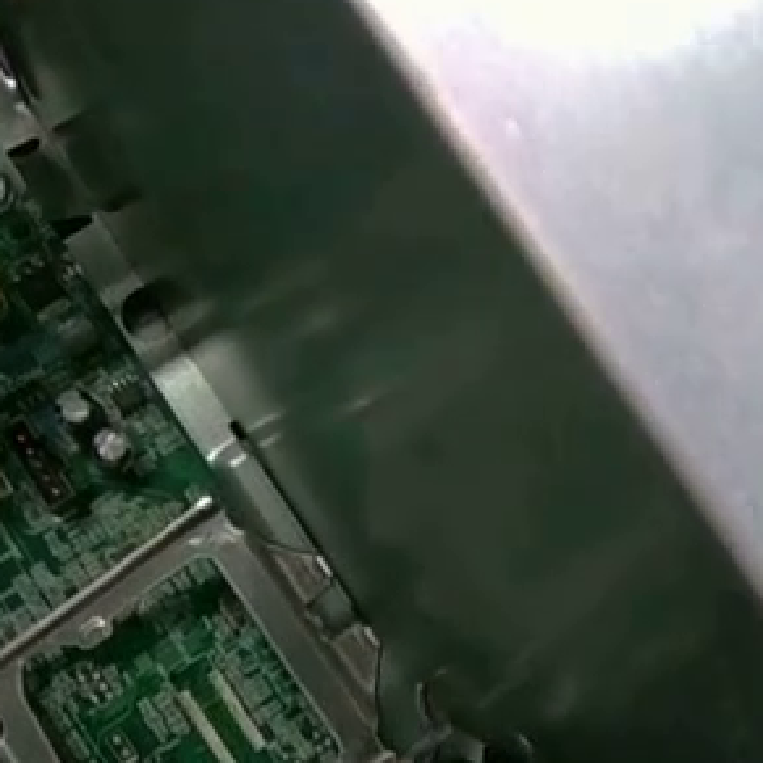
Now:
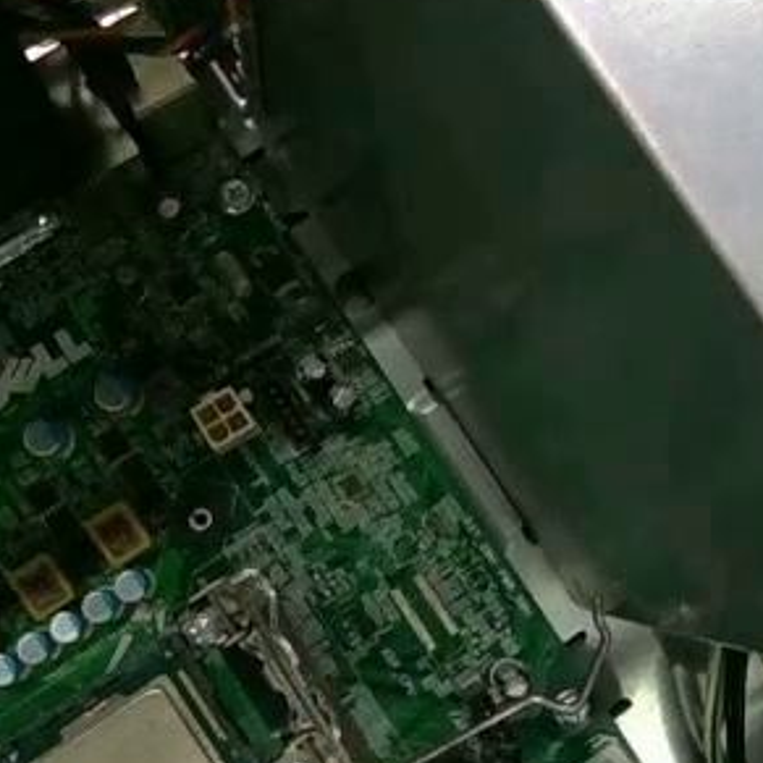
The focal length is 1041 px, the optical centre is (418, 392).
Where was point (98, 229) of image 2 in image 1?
out of view
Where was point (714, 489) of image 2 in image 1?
[525, 582]
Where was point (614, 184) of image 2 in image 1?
[301, 51]
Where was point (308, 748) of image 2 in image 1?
out of view
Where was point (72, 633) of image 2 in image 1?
out of view
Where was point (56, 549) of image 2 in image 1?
out of view
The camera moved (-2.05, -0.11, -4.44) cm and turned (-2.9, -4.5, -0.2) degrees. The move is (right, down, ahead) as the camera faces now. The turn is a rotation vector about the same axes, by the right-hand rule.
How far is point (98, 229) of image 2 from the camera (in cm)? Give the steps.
Same point in image 1: out of view, so can't triangulate
Depth by eye ≈ 22.4 cm
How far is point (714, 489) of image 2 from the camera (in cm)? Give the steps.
Same point in image 1: (525, 582)
Lens distortion: small
Corrected for the turn = (525, 582) rotated by (2.9, 4.5, 0.2) degrees = (607, 530)
Shift in x = 607 - 714 = -107 px
Pixels from centre = 607 - 418 = 189 px
Depth = (focal length * move right - pixels from centre * move ahead) / shift = (1041 * (-2.05) - 189 * (-4.44)) / (-107) = (-2134.05 - (-839.16)) / (-107) = -1294.89 / (-107) = 12.1 cm
